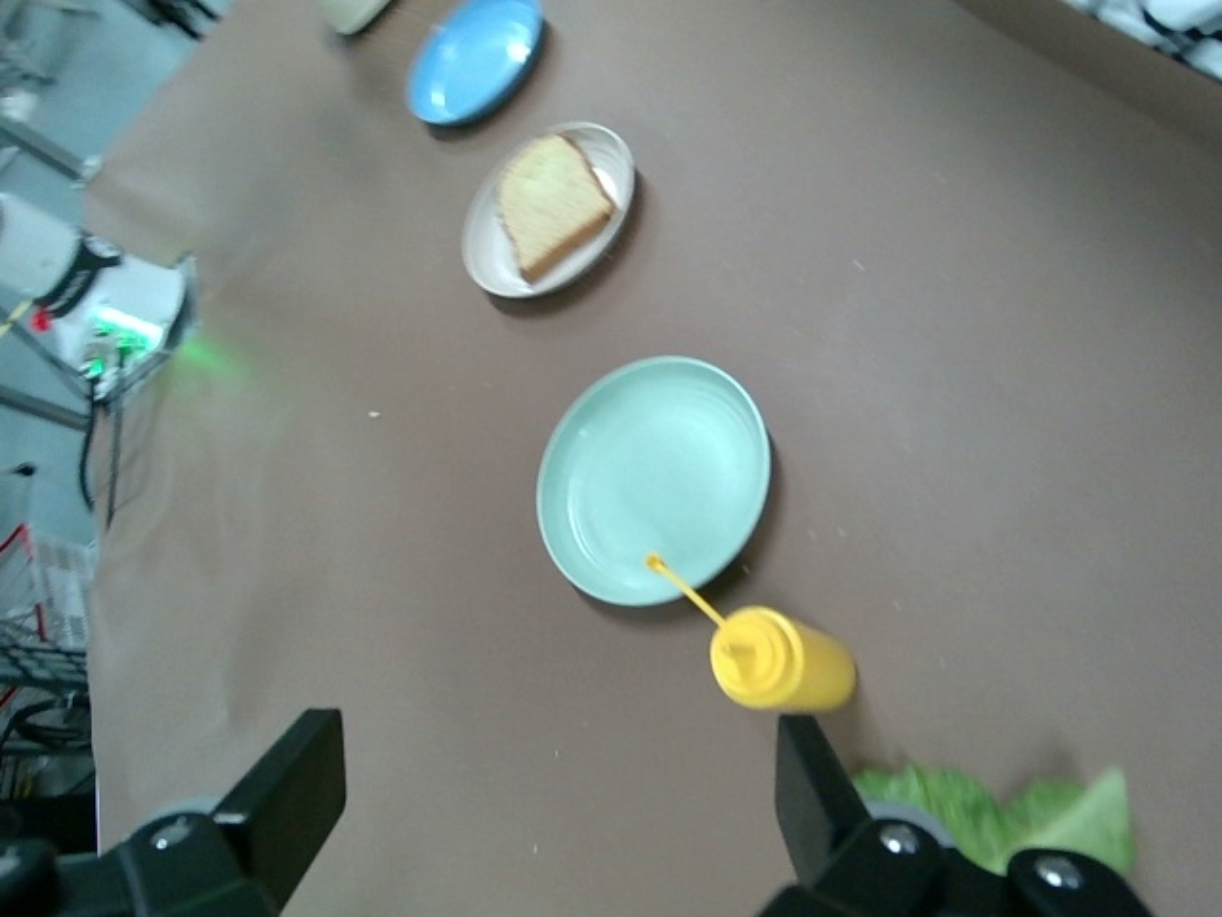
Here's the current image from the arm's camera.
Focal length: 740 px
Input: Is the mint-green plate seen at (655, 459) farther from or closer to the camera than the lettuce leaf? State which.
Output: Farther
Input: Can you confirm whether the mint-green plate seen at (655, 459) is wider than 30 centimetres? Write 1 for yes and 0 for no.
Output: 0
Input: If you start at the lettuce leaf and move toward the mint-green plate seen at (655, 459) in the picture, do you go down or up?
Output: Up
